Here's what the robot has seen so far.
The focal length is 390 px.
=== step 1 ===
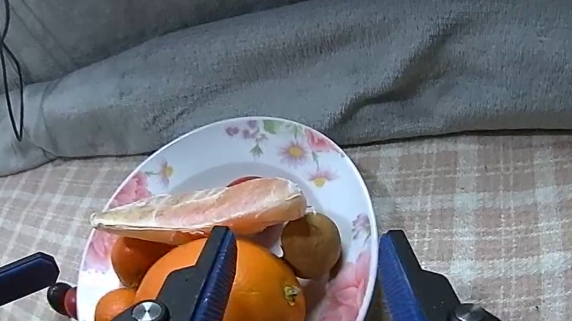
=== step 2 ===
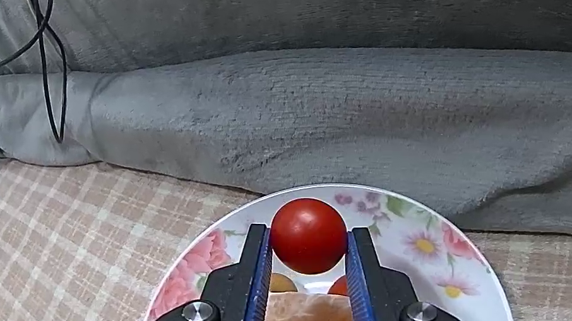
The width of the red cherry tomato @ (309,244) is 0.023 meters.
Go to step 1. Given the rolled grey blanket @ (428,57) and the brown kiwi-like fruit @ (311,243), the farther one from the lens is the rolled grey blanket.
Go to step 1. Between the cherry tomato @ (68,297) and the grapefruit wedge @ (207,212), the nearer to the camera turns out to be the grapefruit wedge.
